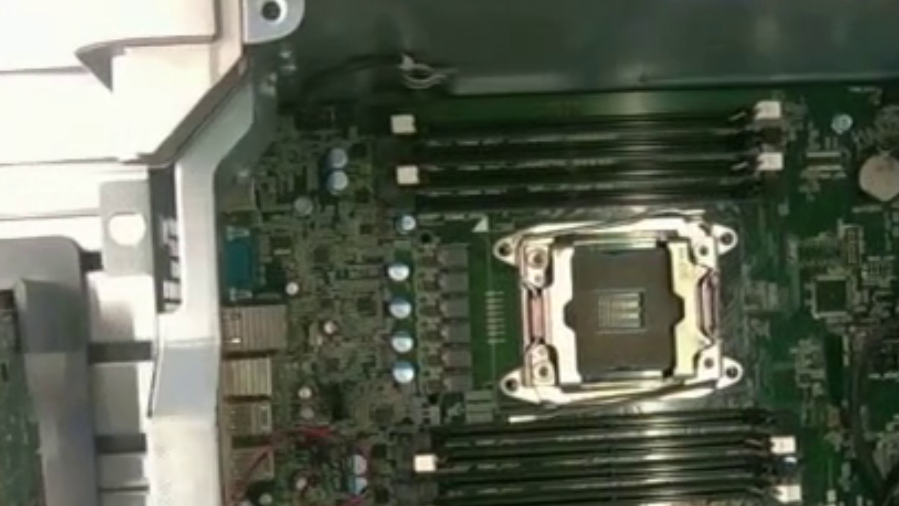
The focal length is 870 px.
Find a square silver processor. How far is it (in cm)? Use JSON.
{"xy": [621, 312], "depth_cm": 36.2}
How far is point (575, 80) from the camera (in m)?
0.35
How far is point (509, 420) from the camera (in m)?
0.36
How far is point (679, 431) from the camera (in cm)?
36.5
